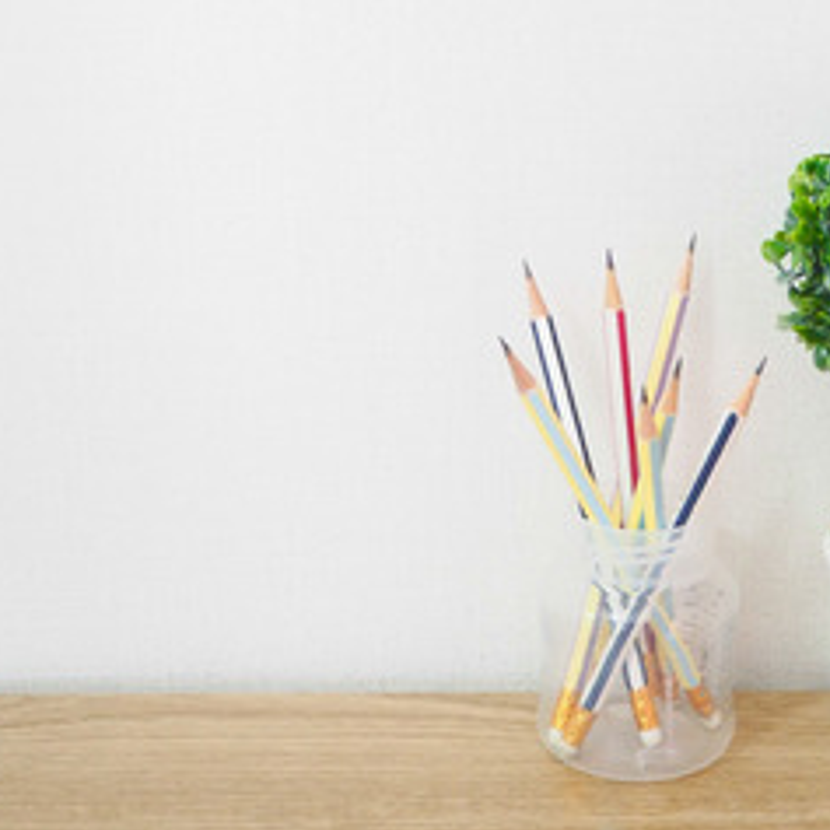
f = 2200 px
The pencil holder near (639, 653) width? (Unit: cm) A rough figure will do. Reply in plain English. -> Around 8 centimetres, I'd say.
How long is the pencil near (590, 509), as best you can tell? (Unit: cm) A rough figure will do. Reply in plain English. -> It comes to about 18 centimetres.
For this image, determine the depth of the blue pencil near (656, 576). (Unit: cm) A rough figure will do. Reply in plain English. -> I'd estimate 90 centimetres.
